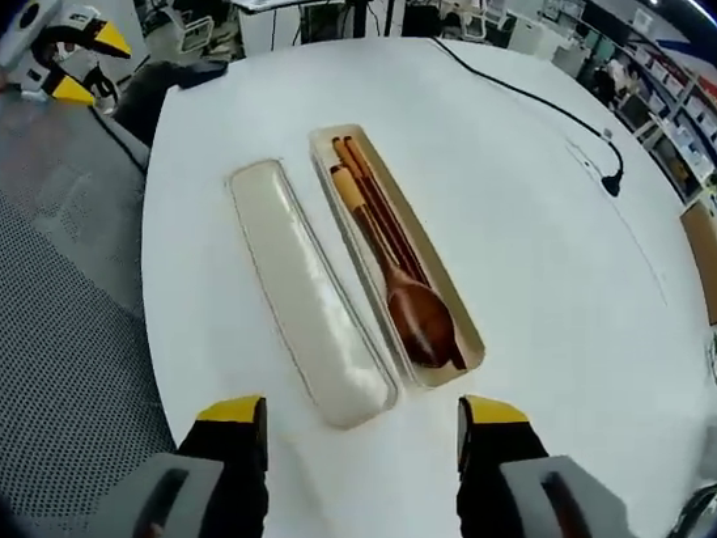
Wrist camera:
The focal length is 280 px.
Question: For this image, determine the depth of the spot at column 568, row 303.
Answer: Around 7.8 inches.

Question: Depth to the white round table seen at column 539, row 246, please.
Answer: The camera is 8.8 inches from the white round table seen at column 539, row 246.

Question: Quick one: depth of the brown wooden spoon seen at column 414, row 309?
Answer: It's about 6.9 inches away.

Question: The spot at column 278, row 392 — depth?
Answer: 6.4 inches, roughly.

